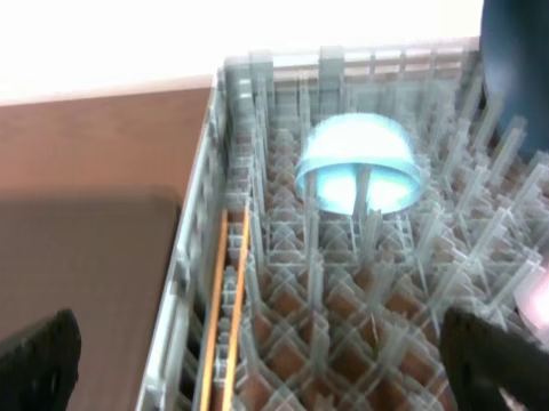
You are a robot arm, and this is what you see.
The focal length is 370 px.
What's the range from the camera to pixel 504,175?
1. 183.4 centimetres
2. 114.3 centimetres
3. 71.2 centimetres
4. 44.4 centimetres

4

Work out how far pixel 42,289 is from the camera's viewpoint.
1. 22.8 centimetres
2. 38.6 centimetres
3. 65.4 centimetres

2

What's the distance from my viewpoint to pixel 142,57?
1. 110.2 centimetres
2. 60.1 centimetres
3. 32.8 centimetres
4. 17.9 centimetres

2

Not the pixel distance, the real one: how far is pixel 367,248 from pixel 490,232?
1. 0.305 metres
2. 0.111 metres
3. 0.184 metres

2

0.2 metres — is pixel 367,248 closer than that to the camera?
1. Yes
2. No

2

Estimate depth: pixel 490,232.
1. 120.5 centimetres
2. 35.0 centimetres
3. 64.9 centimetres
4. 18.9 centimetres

2

